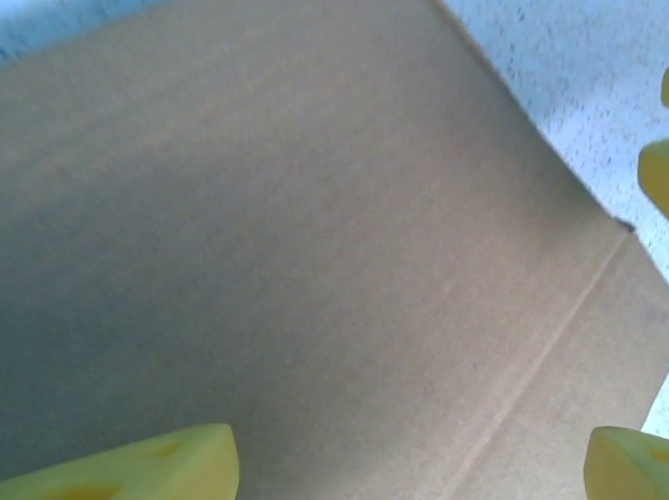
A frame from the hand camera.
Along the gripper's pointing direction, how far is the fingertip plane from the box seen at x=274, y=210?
6.7 cm
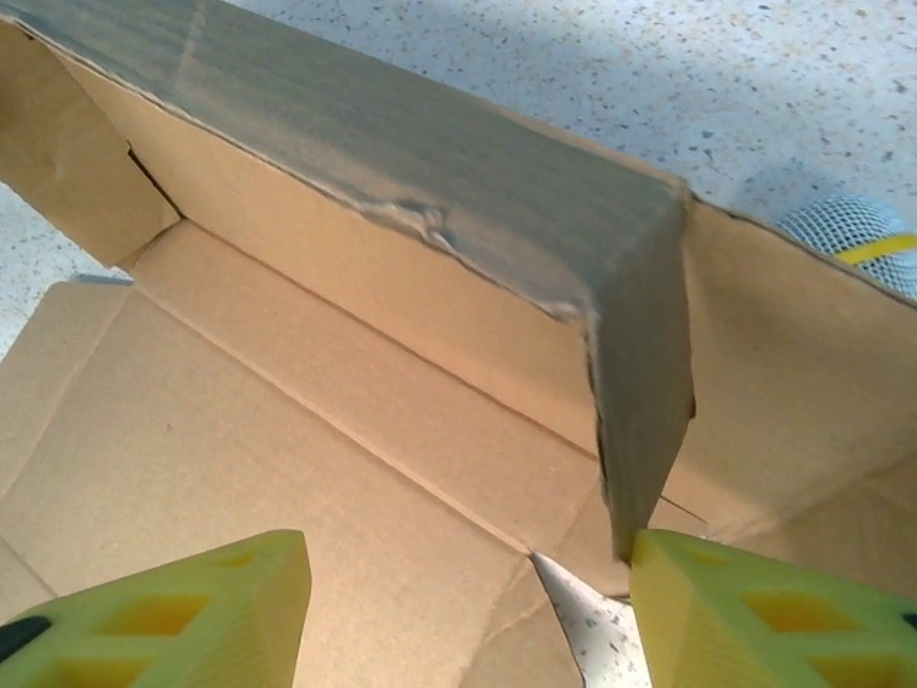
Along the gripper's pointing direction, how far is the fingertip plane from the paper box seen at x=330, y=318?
19.5 cm
